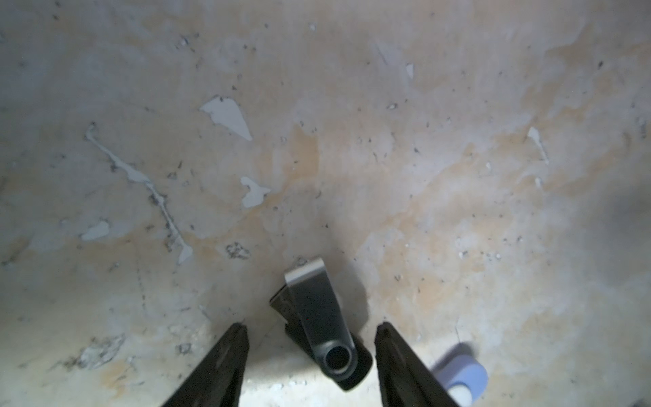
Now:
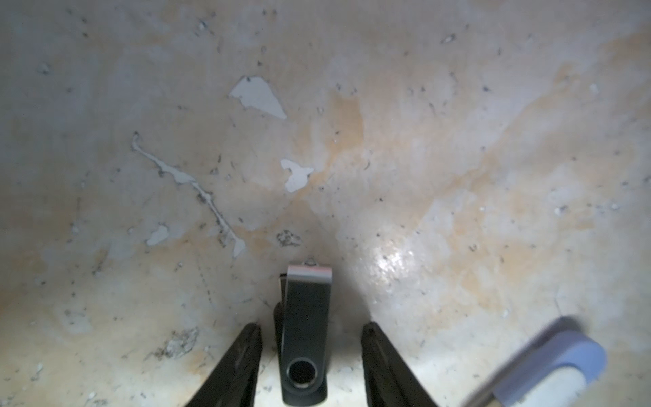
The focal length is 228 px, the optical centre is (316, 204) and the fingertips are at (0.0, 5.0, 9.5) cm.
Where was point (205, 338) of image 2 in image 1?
[130, 347]
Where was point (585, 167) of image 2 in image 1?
[480, 223]
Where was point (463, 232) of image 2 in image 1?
[391, 263]
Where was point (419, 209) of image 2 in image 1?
[358, 239]
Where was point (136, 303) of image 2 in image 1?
[52, 303]
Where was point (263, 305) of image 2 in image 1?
[202, 315]
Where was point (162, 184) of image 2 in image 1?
[113, 179]
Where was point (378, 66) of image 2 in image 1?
[336, 114]
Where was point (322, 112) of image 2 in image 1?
[285, 141]
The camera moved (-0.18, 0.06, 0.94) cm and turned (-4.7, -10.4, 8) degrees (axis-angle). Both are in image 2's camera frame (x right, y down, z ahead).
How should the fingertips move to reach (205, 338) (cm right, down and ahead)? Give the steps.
Same point in image 1: (130, 347)
Lens distortion: small, but non-square pixels can throw off triangulation
Estimated depth ≈ 9.6 cm
Right of the camera ≈ -4.6 cm
Down from the camera ≈ 5.2 cm
Offset = (right, down, depth) - fingertips = (-4.6, 5.2, 9.6) - (0.0, 5.0, 9.5) = (-4.6, 0.2, 0.1) cm
Between the fingers? maybe
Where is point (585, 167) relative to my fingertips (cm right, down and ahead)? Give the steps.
Same point in image 1: (480, 223)
Lens distortion: small
Corrected for the turn = (480, 223) rotated by (4.7, 10.4, -8) degrees = (553, 176)
Shift in x = 553 - 585 = -32 px
Pixels from centre = 553 - 316 = 237 px
Depth = (focal length · move right - pixels from centre · move ahead) / shift = (228 · (-0.18) - 237 · 0.94) / (-32) = (-41.04 - 222.78) / (-32) = -263.82 / (-32) = 8.2 cm
Right of the camera = (x - centre x) · depth / focal length = (585 - 316) · 8.2 / 228 = 9.7 cm
Down from the camera = (y - centre y) · depth / focal length = (167 - 204) · 8.2 / 228 = -1.3 cm
Offset = (right, down, depth) - fingertips = (9.7, -1.3, 8.2) - (0.0, 5.0, 9.5) = (9.7, -6.3, -1.3) cm
Between the fingers? no
